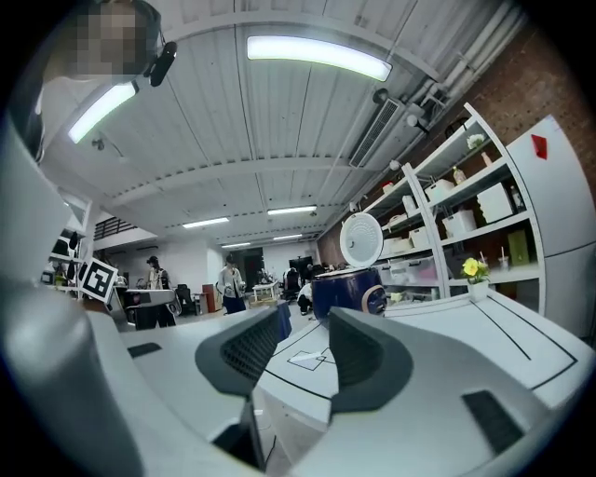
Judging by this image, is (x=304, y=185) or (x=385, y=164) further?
(x=304, y=185)

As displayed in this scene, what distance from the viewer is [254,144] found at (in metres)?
1.791

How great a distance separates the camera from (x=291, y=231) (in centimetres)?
546.1

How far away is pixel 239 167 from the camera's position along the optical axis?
202.3 centimetres

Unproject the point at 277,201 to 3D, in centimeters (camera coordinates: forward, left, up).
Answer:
(356.4, 62.6, 97.6)

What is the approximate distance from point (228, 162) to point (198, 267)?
4.082m

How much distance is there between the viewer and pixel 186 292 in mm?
3580

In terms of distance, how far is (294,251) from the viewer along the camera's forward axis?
615.8 cm

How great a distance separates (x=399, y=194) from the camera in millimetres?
1748

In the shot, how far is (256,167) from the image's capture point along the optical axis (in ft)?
6.799

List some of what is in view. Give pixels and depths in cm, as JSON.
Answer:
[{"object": "cooker", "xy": [346, 291], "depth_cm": 42.2}]

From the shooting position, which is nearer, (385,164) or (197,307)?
(385,164)

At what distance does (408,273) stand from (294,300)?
12.949 ft

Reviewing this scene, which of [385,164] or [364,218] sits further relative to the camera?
[385,164]

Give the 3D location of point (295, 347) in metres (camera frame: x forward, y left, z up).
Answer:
(0.421, 0.019, -0.377)

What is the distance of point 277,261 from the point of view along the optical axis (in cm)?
581.4

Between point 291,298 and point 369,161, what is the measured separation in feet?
14.888

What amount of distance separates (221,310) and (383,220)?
5489 millimetres
